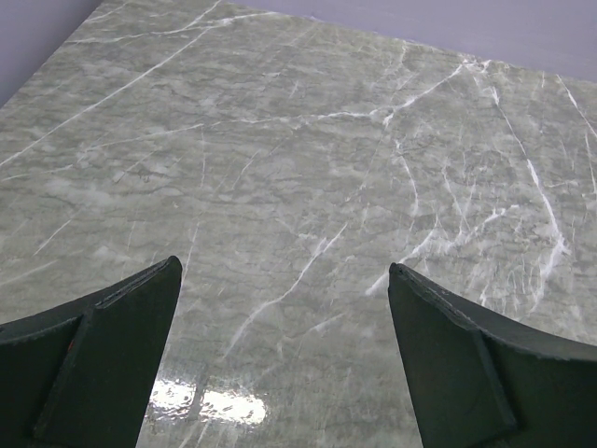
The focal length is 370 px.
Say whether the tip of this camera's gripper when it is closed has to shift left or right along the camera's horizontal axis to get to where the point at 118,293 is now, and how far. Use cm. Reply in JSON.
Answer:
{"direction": "left", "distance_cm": 4.5}

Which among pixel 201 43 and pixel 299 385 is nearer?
pixel 299 385

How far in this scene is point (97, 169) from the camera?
0.274 metres

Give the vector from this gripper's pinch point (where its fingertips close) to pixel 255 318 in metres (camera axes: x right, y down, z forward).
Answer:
(-0.020, 0.040, 0.079)

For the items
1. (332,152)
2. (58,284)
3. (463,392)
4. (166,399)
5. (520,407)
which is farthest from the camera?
(332,152)

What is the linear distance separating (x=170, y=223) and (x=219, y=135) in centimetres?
9.4

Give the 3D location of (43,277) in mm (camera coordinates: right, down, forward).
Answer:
(-158, 32, 224)

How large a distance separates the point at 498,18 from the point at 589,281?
0.304 meters

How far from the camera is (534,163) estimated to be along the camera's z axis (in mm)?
344

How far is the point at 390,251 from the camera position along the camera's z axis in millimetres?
268

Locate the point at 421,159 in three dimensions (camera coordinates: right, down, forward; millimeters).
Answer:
(111, -60, 327)

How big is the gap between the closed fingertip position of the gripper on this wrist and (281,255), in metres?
0.106

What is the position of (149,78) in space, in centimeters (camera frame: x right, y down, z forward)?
(-13.7, -13.7, 33.8)

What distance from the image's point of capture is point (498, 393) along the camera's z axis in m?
0.068

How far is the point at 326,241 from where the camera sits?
0.873 feet

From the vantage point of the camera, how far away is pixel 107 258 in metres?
0.237

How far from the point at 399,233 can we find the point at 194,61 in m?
0.261

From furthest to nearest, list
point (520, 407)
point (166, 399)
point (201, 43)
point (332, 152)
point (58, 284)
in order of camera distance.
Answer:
point (201, 43), point (332, 152), point (58, 284), point (166, 399), point (520, 407)

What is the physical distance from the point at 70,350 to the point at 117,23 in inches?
16.07

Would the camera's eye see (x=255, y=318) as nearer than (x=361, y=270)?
Yes

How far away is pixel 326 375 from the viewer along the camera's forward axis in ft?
0.705

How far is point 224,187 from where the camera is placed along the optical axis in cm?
28.1

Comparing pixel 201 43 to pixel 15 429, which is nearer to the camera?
pixel 15 429

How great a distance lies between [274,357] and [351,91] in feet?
0.889

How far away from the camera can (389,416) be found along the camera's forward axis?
0.679 ft

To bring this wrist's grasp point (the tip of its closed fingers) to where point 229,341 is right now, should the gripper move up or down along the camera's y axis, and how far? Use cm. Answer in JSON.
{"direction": "down", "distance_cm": 5.1}

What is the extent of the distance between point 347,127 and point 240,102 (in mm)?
102
